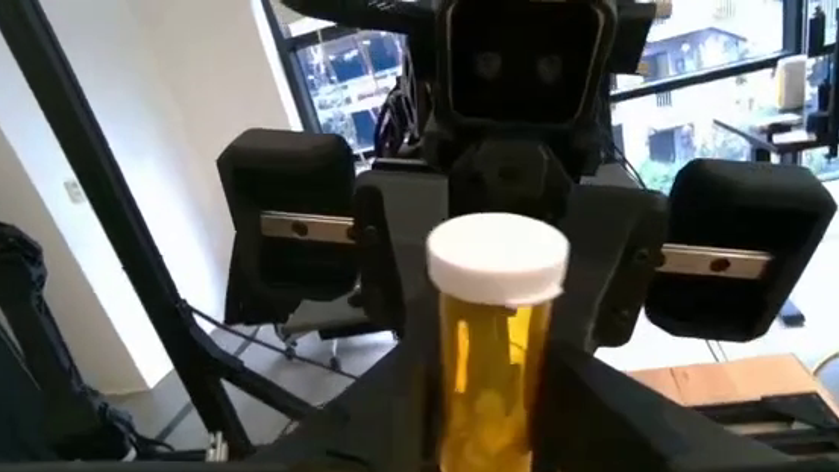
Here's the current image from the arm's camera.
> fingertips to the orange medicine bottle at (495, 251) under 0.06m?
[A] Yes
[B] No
[A]
